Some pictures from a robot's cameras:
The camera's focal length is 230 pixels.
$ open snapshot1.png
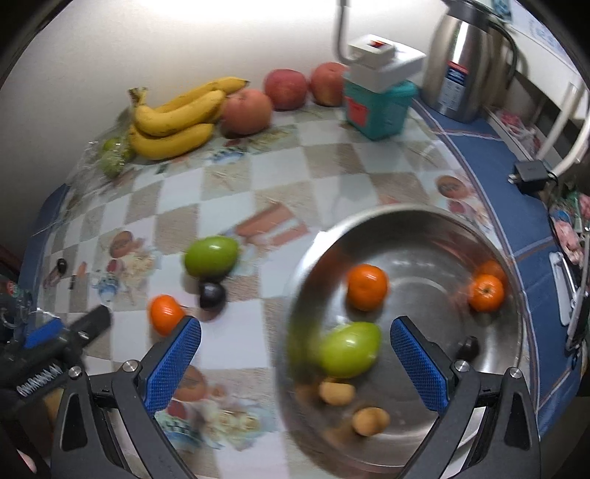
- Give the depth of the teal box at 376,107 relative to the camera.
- 8.7 in.
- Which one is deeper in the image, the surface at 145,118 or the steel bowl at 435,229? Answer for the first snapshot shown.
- The surface at 145,118.
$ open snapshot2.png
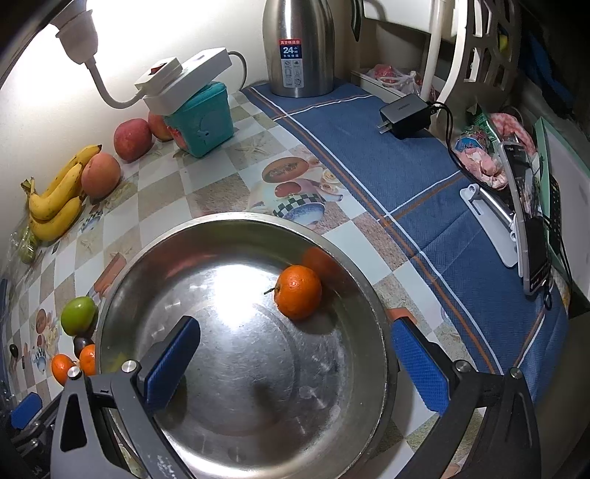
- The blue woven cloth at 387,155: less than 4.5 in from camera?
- No.
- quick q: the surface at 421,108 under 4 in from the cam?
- No.
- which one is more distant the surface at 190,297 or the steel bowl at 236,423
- The surface at 190,297.
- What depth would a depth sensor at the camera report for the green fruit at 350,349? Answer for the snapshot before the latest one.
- 5.7 in.
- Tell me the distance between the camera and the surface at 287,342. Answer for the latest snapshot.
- 6.3 in.
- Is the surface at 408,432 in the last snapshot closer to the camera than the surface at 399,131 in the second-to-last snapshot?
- Yes.
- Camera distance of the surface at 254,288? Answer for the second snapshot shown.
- 7.1 in.
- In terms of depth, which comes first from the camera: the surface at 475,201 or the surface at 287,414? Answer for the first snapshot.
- The surface at 287,414.
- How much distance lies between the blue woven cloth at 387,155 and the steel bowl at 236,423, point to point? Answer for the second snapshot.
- 12.7 in.
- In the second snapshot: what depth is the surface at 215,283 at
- 7.3 in.
